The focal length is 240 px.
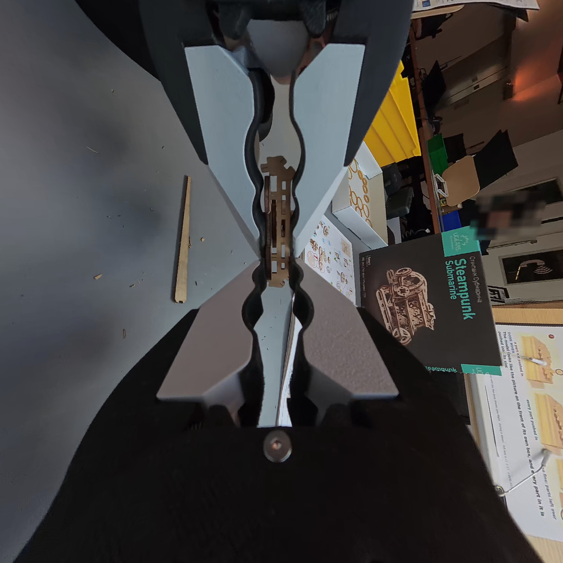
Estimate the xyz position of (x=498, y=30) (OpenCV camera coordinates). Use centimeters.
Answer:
(363.0, -419.4, 395.4)

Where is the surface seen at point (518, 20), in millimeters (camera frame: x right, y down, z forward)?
(3815, -4202, 3801)

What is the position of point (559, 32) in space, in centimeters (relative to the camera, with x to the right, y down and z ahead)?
(449.7, -402.3, 381.9)

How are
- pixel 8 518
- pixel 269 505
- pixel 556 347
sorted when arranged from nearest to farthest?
pixel 269 505
pixel 8 518
pixel 556 347

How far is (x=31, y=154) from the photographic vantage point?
0.126m

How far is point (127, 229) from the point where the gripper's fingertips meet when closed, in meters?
0.102

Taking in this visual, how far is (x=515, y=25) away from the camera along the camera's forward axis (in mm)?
3868

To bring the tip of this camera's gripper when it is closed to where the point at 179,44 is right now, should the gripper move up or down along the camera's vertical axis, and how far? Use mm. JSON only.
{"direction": "up", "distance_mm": 74}

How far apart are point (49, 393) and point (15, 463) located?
0.029m

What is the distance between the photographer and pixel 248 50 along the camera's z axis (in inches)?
3.91

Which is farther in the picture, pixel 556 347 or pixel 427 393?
pixel 556 347

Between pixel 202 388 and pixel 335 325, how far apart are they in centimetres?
4.9

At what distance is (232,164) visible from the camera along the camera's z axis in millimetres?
111

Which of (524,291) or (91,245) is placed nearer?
(91,245)

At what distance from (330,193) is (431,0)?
1190 millimetres

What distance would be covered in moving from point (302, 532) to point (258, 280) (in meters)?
0.091

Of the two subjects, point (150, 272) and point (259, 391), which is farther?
point (259, 391)

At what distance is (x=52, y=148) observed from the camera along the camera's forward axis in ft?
0.437

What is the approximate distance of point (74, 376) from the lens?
0.126 metres

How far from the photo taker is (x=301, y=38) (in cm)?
10.0

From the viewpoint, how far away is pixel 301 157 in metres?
0.114

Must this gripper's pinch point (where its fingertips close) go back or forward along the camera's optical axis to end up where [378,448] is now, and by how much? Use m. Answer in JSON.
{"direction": "back", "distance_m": 0.103}

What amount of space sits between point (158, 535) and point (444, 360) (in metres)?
0.368

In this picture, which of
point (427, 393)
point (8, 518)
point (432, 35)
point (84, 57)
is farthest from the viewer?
point (432, 35)

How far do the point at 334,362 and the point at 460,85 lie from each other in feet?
22.658

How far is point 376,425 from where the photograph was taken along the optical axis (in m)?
0.057

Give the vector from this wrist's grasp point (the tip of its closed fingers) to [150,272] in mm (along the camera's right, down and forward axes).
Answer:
(-88, 7, 9)
